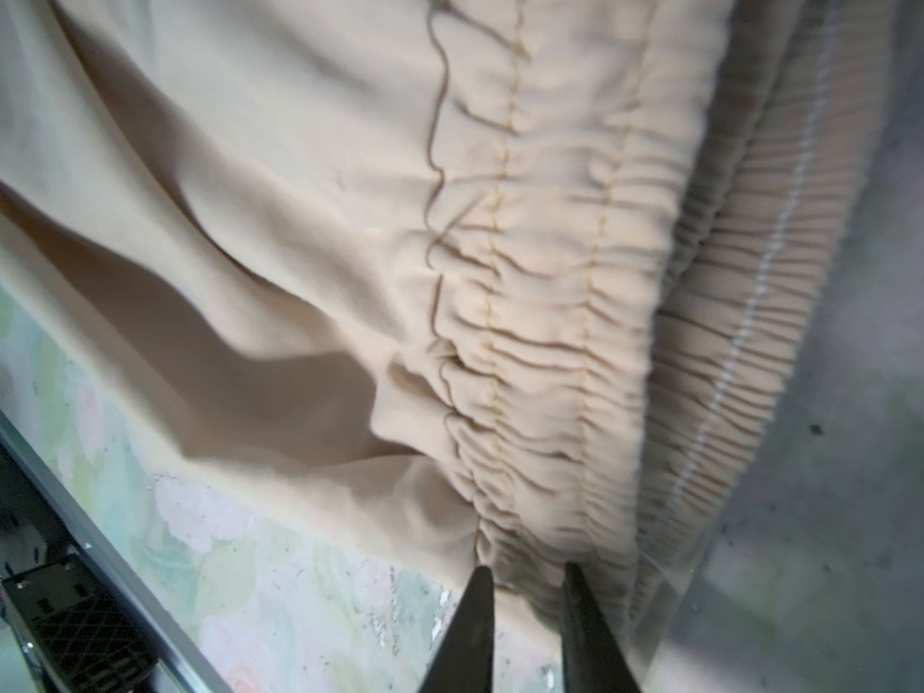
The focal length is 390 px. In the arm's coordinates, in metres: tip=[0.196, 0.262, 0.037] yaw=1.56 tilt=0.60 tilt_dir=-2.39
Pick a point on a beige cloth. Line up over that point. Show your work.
Beige cloth: at (329, 218)
Going straight down, the gripper lands at: (520, 573)
Offset right in the picture ~ -0.047 m
Offset up in the picture ~ 0.083 m
Picture right, in the arm's axes = (cos(yaw), sin(yaw)) = (cos(1.56), sin(1.56)) = (0.011, 1.000)
Picture up, in the arm's axes = (-sin(yaw), cos(yaw)) = (-1.000, 0.011)
Move = offset right * picture right + offset up * picture up = -0.047 * (0.011, 1.000) + 0.083 * (-1.000, 0.011) = (-0.084, -0.046) m
New position = tip + move = (0.196, 0.262) + (-0.084, -0.046) = (0.112, 0.216) m
Length of the move = sqrt((-0.084)**2 + (-0.046)**2) = 0.096 m
Lined up before the move (within 0.02 m)? 0.096 >= 0.02, so no
